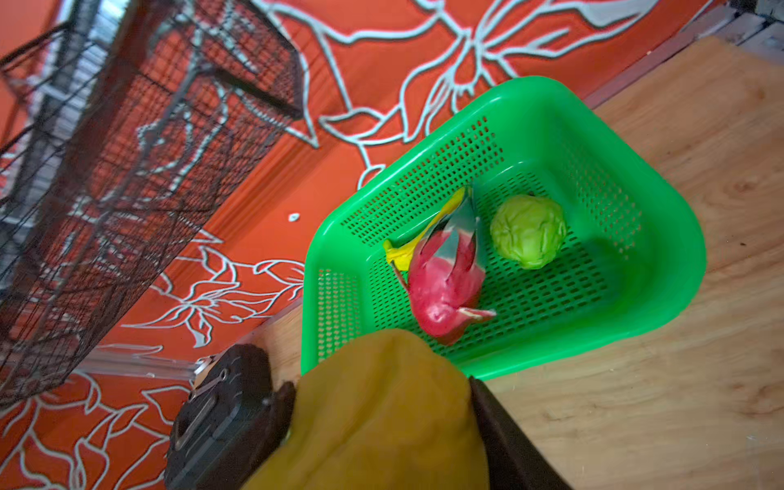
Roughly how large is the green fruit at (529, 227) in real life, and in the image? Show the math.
Real span ≈ 6.3 cm
Edges: (512, 259), (546, 198)
Span in pixels = sqrt((546 - 512)^2 + (259 - 198)^2) = 70 px
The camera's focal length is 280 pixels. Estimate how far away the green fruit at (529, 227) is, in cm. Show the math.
Depth = focal length * real span / span in pixels = 280 * 6.3 / 70 = 25.2 cm
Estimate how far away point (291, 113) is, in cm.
16.9
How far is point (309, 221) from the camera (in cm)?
45.3
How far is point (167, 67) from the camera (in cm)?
26.6
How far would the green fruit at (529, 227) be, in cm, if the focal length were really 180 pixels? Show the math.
Depth = focal length * real span / span in pixels = 180 * 6.3 / 70 = 16.2 cm
